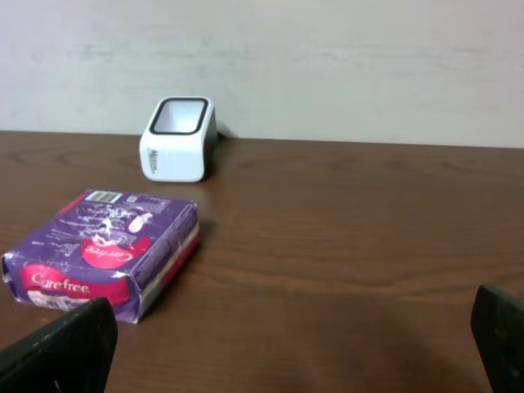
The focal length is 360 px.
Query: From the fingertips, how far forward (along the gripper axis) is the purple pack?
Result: 16.4cm
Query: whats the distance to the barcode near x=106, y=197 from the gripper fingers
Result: 31.2cm
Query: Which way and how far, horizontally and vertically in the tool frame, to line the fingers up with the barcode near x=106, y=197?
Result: left by 18.0cm, down by 7.6cm
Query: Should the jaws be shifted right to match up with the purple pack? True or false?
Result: false
